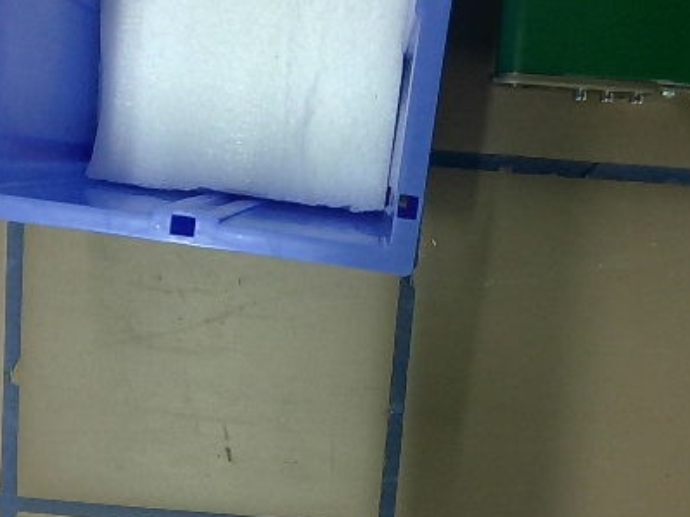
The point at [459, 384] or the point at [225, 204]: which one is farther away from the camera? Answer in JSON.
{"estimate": "point at [459, 384]"}
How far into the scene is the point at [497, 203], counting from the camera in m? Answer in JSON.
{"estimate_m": 0.477}
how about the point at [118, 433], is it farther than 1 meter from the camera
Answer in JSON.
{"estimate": false}
